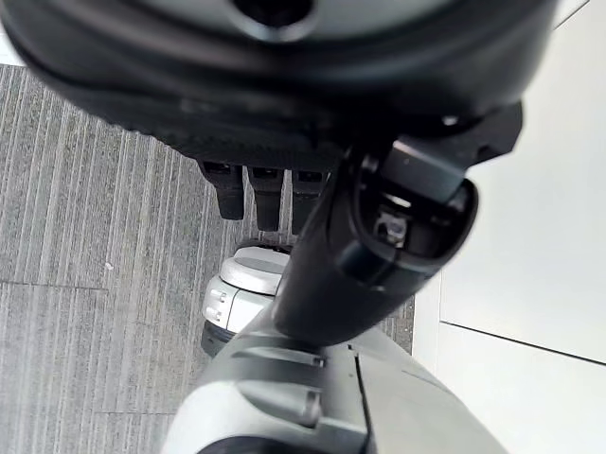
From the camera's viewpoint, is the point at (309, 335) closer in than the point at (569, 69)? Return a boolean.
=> true
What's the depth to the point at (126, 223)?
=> 57.0 centimetres
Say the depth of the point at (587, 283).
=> 31.6 centimetres
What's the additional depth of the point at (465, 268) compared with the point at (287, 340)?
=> 44.3 centimetres
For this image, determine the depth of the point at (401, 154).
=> 5.2 centimetres
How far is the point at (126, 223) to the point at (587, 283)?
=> 72.3 centimetres
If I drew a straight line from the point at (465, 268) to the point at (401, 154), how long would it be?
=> 54.8 centimetres
